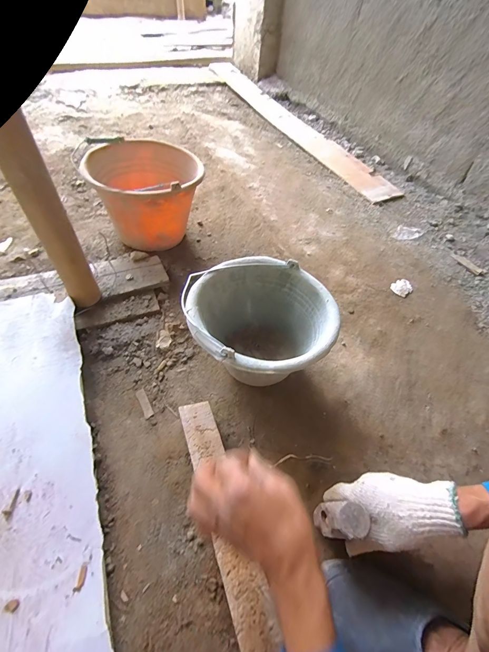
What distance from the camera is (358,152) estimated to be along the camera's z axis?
1348 millimetres

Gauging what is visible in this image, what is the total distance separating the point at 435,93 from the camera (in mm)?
1050

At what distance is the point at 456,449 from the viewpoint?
0.569 metres

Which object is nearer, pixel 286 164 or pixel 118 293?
pixel 118 293

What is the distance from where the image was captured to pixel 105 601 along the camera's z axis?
1.316 ft

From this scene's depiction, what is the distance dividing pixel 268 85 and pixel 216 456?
2.023 m

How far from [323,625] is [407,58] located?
5.189 ft

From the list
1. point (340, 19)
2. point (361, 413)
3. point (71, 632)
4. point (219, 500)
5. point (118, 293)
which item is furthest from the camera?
point (340, 19)

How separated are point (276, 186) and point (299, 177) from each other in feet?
0.422

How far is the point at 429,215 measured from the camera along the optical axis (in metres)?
1.044

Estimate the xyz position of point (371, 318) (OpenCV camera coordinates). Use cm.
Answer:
(30.0, -1.7, 71.8)

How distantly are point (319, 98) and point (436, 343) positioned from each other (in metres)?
1.428

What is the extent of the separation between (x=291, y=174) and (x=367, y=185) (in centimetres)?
28.3

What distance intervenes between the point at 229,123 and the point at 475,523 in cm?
165.0

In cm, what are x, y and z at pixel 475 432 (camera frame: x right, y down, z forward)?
(45.1, 20.8, 59.4)

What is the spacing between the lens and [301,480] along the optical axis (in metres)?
0.500

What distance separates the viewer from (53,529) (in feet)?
1.438

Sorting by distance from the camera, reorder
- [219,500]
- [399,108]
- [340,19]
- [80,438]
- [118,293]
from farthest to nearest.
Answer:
[340,19] > [399,108] > [118,293] > [80,438] > [219,500]

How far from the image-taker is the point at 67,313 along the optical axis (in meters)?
0.621

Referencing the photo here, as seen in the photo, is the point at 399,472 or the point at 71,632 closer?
the point at 71,632

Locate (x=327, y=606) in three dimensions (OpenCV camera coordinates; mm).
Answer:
(72, 243, 263)

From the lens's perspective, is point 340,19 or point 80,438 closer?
point 80,438

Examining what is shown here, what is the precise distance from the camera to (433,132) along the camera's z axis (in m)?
1.094
